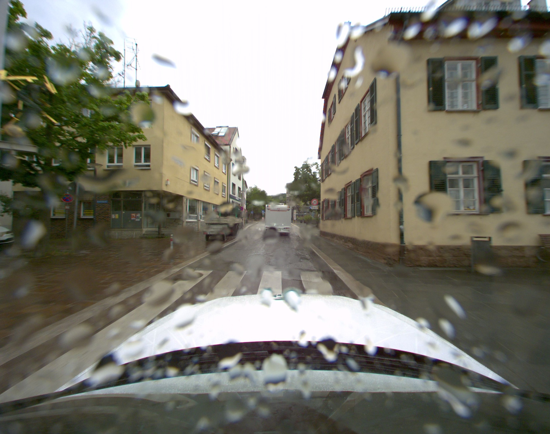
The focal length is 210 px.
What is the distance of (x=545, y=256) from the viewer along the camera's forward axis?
5826mm

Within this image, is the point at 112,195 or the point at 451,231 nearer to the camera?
the point at 451,231

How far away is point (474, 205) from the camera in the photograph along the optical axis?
243 inches

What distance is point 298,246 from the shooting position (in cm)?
1083

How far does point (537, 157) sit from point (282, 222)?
13547 millimetres

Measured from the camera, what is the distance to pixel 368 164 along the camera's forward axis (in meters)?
7.66

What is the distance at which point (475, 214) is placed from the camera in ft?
19.8

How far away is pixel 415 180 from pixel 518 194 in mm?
2971

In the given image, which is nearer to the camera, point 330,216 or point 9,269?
point 9,269

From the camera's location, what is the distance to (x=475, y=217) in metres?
6.02

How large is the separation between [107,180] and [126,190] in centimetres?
155

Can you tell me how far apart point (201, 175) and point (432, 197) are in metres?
20.0

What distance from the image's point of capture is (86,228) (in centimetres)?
1478

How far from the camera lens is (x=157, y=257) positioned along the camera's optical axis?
7.03 m

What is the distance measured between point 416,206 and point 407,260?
1.62 metres

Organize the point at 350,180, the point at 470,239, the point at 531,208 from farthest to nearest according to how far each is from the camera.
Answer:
the point at 350,180, the point at 531,208, the point at 470,239

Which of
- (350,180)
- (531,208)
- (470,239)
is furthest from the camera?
(350,180)

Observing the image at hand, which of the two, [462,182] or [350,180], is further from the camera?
[350,180]

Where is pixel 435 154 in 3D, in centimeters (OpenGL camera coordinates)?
(472, 182, -619)

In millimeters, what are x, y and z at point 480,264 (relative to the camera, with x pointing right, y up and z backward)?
(5753, -1385, -5868)

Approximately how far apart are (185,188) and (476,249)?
18.5 metres

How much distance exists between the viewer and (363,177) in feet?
27.4

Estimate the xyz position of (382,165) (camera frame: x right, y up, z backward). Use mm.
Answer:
(3318, 1593, -6591)
